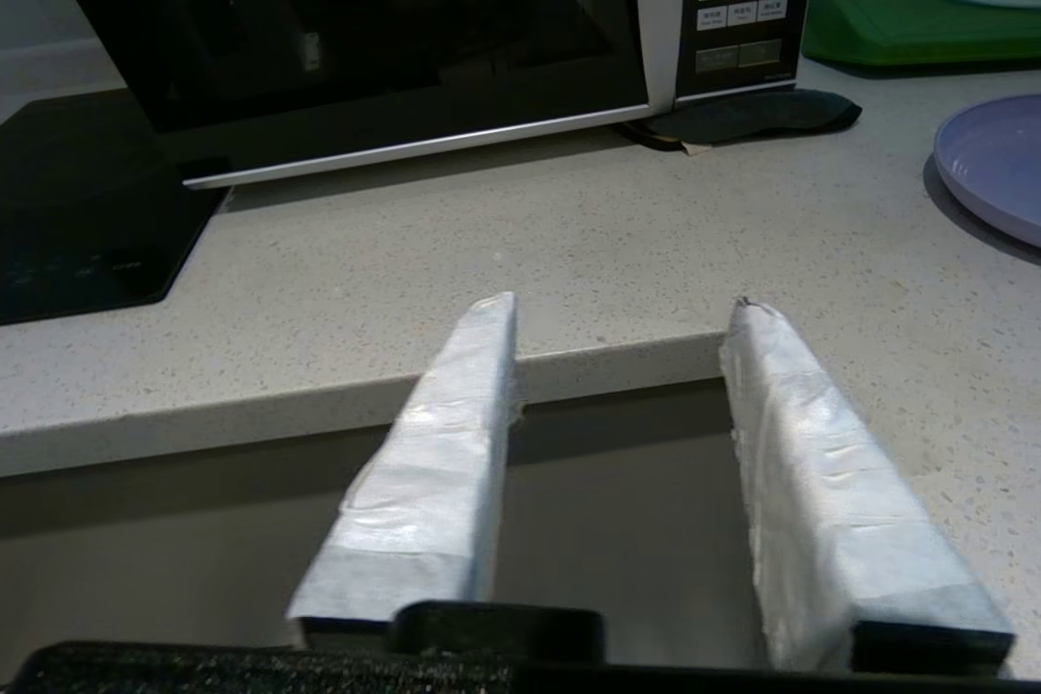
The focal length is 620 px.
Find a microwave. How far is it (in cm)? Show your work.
Location: (286, 88)
Edges: (133, 93), (731, 93)
Size in pixels = 731 - 133 = 598 px
Actual size ~ 43.2 cm
Depth = focal length * actual size / size in pixels = 620 * 43.2 / 598 = 44.8 cm
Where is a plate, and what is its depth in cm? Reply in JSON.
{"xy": [1036, 186], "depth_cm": 40.5}
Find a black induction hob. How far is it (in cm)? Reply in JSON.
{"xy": [51, 256], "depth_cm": 49.4}
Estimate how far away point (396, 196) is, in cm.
49.3
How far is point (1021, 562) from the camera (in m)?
0.239
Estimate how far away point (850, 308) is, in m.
0.339
